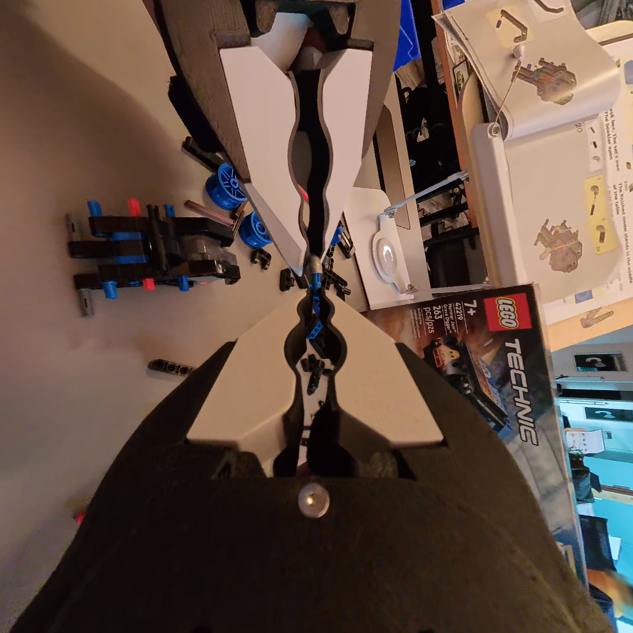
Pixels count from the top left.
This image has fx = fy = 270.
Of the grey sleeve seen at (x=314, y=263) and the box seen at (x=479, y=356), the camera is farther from the box.
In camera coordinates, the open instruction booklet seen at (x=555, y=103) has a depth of 267 millimetres.
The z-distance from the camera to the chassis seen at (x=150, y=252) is 137 millimetres.
